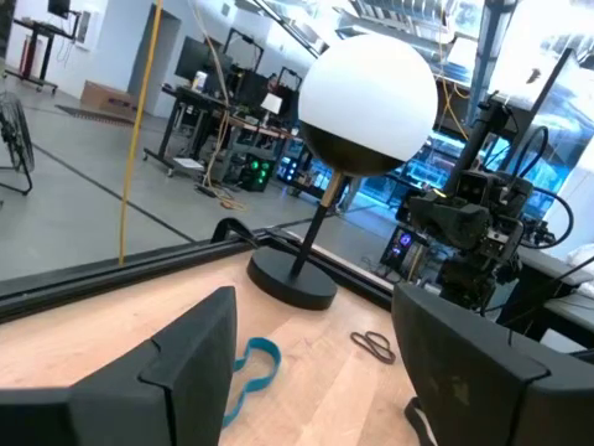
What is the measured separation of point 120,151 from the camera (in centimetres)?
429.3

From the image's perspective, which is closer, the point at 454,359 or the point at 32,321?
the point at 454,359

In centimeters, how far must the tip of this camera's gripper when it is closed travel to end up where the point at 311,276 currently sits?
55.0

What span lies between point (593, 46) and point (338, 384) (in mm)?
4290

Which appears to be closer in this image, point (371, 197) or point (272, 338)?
point (272, 338)

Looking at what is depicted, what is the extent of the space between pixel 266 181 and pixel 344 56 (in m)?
4.47

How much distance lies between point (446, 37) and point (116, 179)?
348.8 cm

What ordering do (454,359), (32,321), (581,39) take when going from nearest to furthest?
(454,359) < (32,321) < (581,39)

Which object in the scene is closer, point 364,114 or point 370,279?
point 364,114

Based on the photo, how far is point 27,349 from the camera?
30.7 cm

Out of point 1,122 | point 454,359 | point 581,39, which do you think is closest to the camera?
point 454,359

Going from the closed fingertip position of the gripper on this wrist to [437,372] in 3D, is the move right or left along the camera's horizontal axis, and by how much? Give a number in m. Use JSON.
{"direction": "right", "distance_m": 0.025}

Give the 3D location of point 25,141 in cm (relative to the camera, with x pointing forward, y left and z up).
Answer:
(241.9, 170.9, 51.1)

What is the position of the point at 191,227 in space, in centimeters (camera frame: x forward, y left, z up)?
(302.8, 81.0, -3.3)

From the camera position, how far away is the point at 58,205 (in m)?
2.47

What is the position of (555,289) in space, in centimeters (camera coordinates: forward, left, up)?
(107.3, -67.1, -17.3)

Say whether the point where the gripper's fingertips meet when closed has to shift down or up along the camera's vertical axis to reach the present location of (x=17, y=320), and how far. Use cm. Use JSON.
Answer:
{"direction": "down", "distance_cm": 6.4}

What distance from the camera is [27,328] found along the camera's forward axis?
0.33m

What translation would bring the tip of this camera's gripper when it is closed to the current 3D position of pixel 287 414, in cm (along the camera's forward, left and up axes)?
(25.5, 1.3, -15.5)

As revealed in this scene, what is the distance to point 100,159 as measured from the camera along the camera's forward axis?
147.73 inches

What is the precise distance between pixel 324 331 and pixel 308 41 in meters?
5.18

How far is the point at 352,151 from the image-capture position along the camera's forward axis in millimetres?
543

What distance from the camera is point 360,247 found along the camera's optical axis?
4.03m

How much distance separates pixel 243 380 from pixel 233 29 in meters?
5.31

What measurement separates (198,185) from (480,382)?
438.3cm

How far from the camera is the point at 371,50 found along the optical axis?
52.6 centimetres

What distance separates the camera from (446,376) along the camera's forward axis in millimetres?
80
